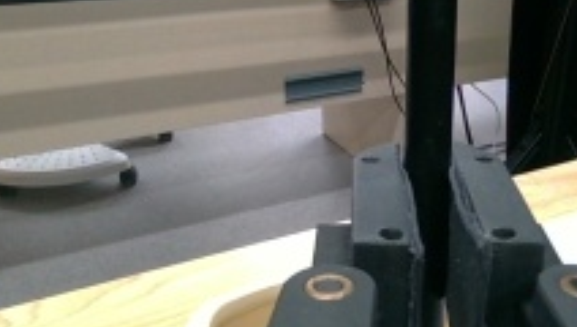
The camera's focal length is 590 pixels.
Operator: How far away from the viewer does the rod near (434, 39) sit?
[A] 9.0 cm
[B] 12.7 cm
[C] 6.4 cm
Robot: [A] 9.0 cm
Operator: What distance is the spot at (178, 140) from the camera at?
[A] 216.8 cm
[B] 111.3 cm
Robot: [A] 216.8 cm
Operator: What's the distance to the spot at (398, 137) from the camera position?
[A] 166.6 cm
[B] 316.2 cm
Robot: [A] 166.6 cm
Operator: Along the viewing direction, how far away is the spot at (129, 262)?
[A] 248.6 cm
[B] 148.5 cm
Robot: [B] 148.5 cm
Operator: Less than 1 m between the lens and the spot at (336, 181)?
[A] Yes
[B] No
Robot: [B] No
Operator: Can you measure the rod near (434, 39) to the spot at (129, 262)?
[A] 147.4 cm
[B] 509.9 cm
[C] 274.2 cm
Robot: [A] 147.4 cm
